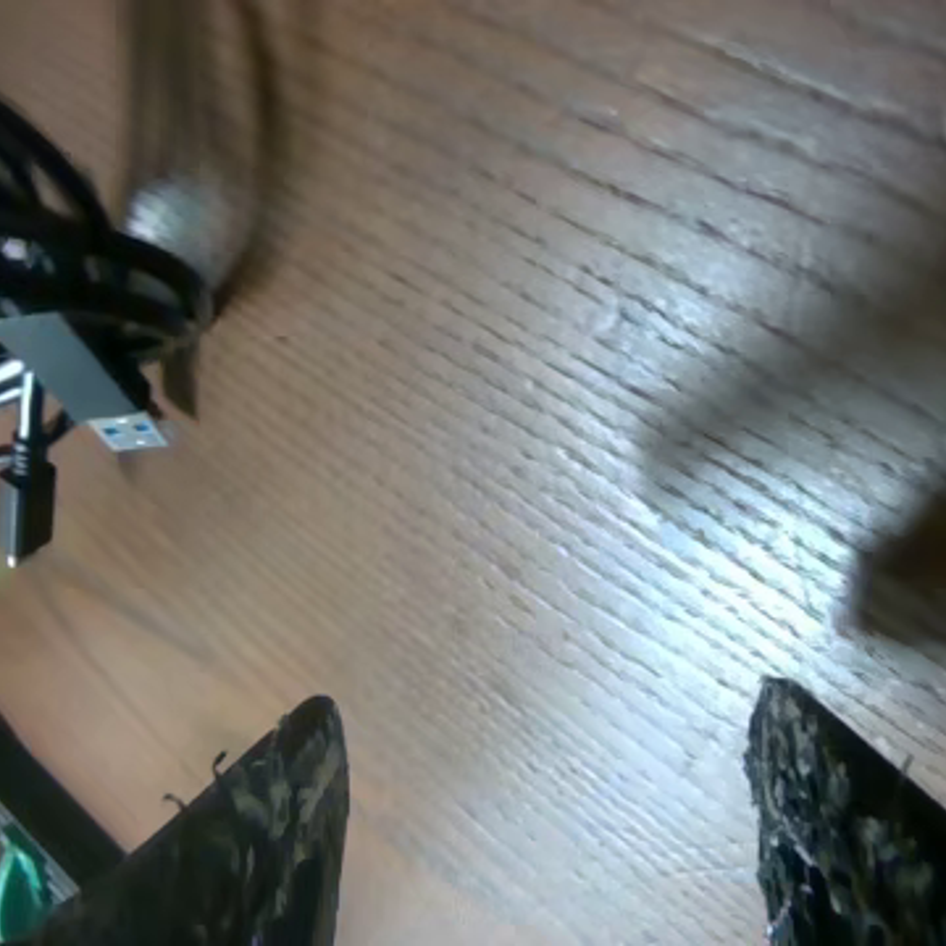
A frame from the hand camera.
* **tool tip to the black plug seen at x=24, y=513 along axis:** 0.09 meters
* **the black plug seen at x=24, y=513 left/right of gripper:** Left
